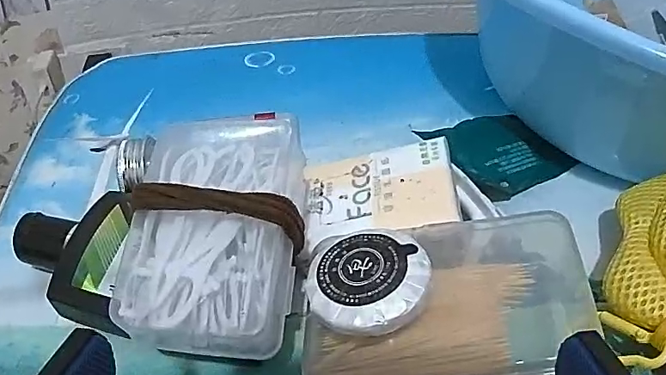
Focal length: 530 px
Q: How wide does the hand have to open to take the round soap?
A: 3.7 cm
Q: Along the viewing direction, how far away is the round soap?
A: 15.6 cm
